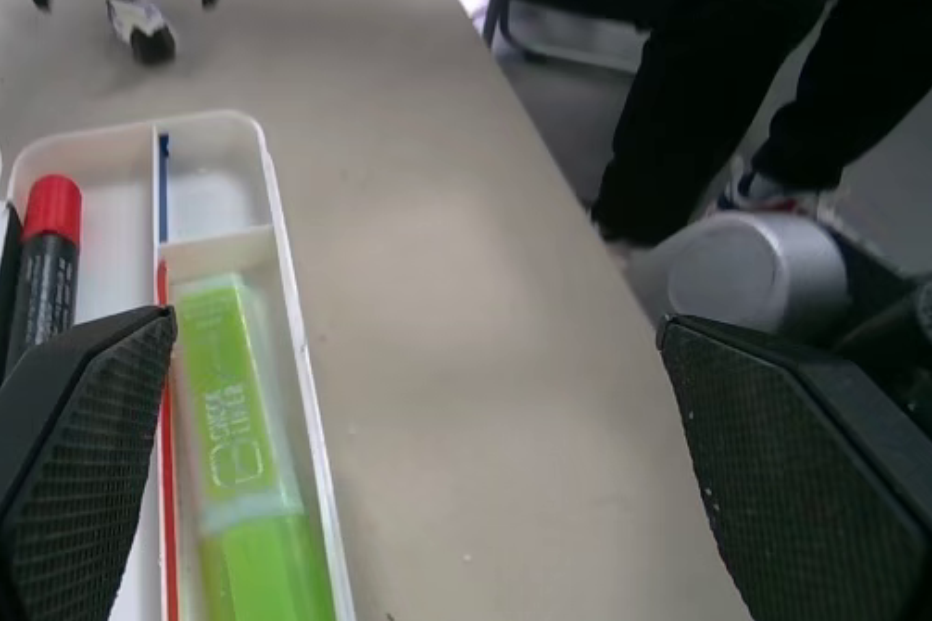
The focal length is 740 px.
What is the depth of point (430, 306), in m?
0.22
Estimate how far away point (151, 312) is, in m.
0.10
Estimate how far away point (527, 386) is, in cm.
20.4
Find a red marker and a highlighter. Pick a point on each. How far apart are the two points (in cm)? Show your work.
Red marker: at (45, 277), depth ≈ 21.5 cm
Highlighter: at (249, 529), depth ≈ 16.5 cm
Offset in the image plane ≈ 9.0 cm
Depth offset = 21.5 - 16.5 = 5.0 cm
Distance = √(offset in the image plane² + depth offset²) = √(9.0² + 5.0²) = 10.3 cm
